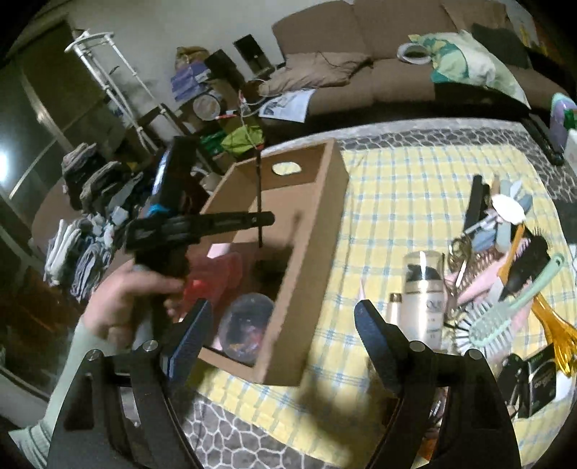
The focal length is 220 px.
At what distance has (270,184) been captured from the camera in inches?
18.68

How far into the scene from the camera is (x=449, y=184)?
11.13 inches

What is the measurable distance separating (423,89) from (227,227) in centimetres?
96.0

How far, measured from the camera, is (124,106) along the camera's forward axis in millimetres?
800

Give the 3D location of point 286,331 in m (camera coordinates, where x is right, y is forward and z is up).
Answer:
(0.003, 0.192, -0.084)

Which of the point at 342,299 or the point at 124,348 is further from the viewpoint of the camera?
the point at 342,299

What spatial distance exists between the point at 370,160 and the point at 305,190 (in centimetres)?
14.9

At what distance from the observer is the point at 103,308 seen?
142mm

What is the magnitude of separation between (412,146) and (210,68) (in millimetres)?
1679

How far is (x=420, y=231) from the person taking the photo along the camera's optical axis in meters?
0.27

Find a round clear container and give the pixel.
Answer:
[245, 324]

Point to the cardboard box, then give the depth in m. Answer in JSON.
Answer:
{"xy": [307, 252], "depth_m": 0.229}

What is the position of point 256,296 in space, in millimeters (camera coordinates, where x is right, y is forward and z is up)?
(-32, 254, -67)

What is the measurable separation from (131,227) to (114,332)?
0.333ft

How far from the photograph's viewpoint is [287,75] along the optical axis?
3.085 ft

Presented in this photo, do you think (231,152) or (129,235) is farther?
(231,152)

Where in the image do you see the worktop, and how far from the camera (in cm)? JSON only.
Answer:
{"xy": [396, 188], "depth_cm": 33.3}

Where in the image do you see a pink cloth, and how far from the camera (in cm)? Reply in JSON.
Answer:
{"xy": [216, 267], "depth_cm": 29.1}

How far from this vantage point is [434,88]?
579 millimetres

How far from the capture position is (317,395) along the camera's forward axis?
20.3 centimetres

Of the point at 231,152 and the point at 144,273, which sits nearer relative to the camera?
the point at 144,273
